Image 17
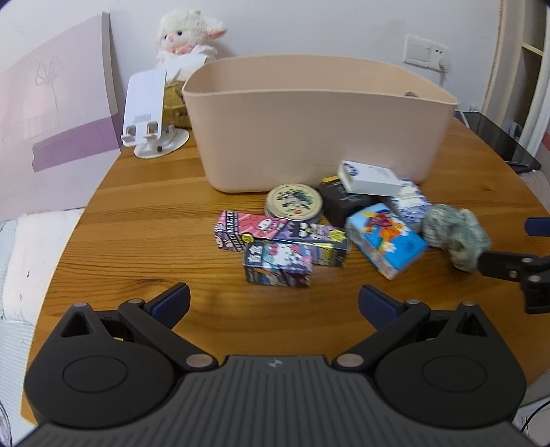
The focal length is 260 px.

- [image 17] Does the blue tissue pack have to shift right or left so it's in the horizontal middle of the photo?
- Left.
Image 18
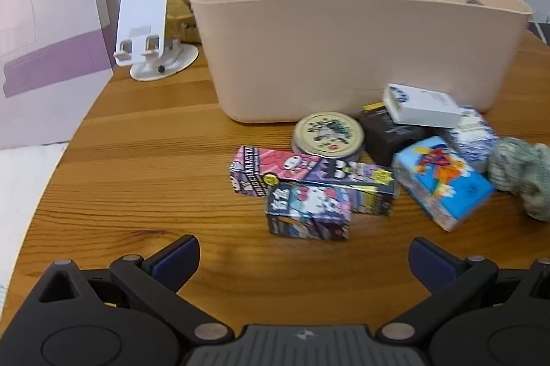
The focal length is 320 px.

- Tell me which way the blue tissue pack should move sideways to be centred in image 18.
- Left.
